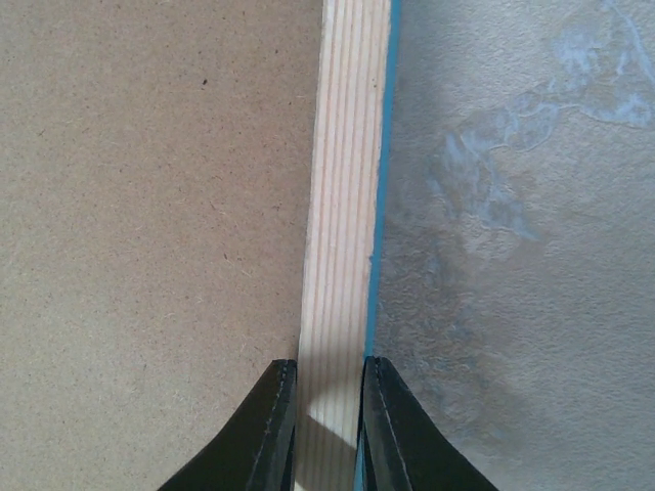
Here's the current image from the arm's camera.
Looking through the camera, the wood rail at x=348, y=184 is about 8.5cm away.
The estimated distance from the point at x=123, y=84 to the wood rail at x=348, y=184 is 7.8cm.
The distance from the camera to the point at x=26, y=236 is 12.4cm.
